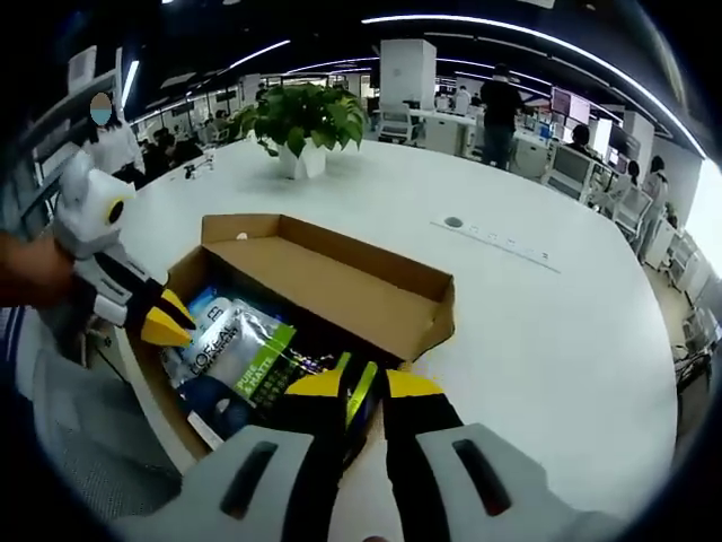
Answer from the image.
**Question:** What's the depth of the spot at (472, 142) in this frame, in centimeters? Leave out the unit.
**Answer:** 263.9

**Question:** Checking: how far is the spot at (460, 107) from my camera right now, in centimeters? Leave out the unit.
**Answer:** 402.6

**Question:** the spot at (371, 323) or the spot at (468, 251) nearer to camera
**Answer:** spot at (371, 323)

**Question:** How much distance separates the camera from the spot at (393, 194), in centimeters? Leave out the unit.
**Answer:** 56.6

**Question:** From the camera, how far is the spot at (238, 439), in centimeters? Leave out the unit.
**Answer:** 4.8

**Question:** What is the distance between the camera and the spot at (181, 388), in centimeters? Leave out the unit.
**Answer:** 14.6

